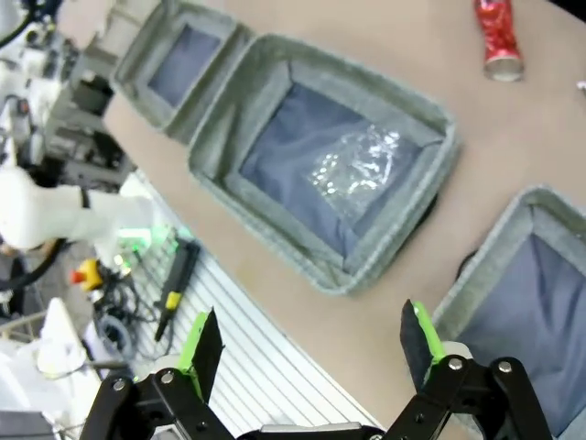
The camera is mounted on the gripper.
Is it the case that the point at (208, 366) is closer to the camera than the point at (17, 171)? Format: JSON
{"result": true}
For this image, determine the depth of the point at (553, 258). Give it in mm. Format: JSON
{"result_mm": 279}
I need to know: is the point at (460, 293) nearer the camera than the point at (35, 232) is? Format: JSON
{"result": true}
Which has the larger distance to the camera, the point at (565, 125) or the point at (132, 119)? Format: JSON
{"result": "point at (132, 119)"}
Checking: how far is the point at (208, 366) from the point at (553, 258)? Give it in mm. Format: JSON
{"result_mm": 351}
